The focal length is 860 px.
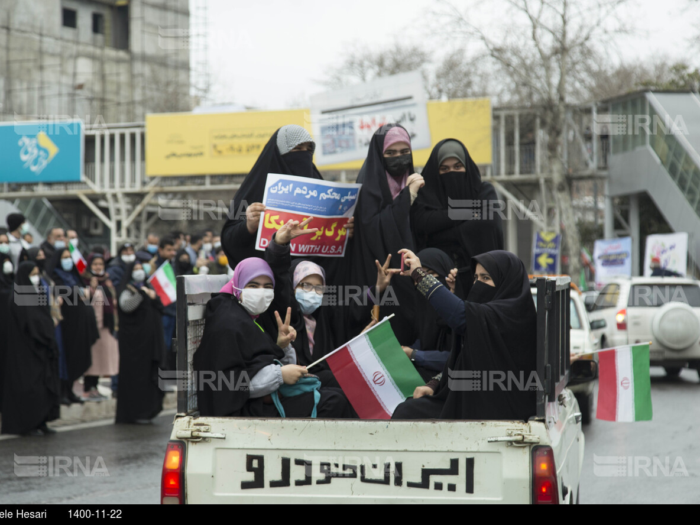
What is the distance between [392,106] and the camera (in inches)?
1056

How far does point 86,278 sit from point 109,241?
3127cm

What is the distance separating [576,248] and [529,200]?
5789 mm

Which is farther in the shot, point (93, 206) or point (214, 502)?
point (93, 206)

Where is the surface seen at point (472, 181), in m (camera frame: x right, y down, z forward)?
(0.74, -0.49, 5.19)

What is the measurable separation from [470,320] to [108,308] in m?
8.87

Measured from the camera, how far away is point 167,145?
3195cm

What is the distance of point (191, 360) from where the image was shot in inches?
150

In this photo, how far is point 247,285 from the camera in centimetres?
407

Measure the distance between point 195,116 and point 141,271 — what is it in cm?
2200

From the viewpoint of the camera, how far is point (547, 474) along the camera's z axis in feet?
10.8

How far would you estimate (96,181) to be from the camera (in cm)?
3327

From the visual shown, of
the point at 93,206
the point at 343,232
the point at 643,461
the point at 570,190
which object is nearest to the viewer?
the point at 343,232

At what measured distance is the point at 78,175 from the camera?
32.1 metres

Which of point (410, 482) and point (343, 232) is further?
point (343, 232)

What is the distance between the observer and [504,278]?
12.7 feet

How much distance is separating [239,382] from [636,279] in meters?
11.9

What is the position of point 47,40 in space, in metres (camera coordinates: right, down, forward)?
(-16.09, -11.81, 45.55)

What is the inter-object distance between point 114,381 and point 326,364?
8022 millimetres

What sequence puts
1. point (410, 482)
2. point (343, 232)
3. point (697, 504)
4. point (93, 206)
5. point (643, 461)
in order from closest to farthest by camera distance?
point (410, 482) → point (343, 232) → point (697, 504) → point (643, 461) → point (93, 206)

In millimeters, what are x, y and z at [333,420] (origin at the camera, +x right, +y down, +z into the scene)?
(-66, 644, 3490)

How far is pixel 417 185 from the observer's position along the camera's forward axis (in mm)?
4881
